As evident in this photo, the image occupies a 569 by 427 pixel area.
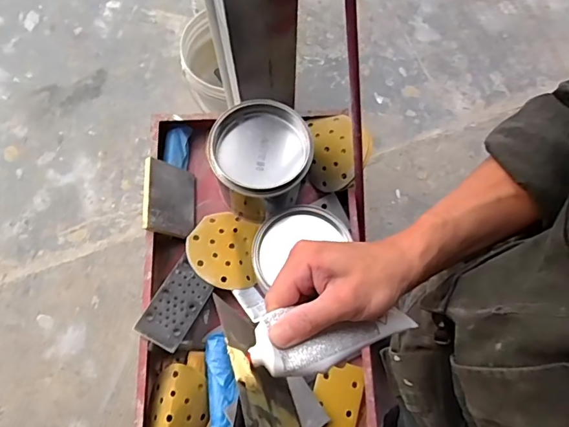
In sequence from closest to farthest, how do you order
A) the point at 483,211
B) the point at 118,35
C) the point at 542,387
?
the point at 542,387 → the point at 483,211 → the point at 118,35

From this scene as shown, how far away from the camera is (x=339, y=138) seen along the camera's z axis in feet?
2.518

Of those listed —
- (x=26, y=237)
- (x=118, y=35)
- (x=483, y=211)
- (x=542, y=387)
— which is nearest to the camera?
(x=542, y=387)

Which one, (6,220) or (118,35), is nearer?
(6,220)

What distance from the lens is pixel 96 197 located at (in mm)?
1497

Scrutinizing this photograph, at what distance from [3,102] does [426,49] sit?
1488 millimetres

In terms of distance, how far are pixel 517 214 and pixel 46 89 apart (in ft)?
5.285

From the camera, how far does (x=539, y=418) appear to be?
0.888ft

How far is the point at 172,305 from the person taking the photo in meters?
0.693

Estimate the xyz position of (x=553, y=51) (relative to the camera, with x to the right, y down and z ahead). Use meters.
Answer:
(0.949, -0.571, 1.631)

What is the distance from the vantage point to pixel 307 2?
1.737 meters

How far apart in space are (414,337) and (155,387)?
0.403m

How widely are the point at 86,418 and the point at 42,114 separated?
3.198ft

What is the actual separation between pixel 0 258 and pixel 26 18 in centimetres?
86.0

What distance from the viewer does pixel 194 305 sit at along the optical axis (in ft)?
2.303

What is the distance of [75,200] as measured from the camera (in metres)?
1.496

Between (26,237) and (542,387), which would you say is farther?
(26,237)

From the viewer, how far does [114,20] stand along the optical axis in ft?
5.417

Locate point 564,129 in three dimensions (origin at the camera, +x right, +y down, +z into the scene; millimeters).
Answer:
(224, -67, 371)

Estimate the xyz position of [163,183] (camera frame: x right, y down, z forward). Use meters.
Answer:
(-0.193, -0.048, 0.742)

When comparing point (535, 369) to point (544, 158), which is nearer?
point (535, 369)

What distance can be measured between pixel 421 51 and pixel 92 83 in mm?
1154

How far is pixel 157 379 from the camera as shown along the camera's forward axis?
701 millimetres
